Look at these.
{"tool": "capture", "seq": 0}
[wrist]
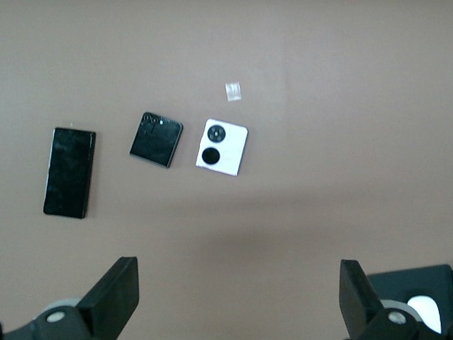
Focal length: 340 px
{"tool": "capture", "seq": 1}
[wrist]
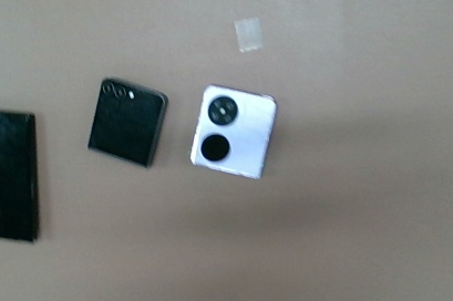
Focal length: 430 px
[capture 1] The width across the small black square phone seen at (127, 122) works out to 7 centimeters.
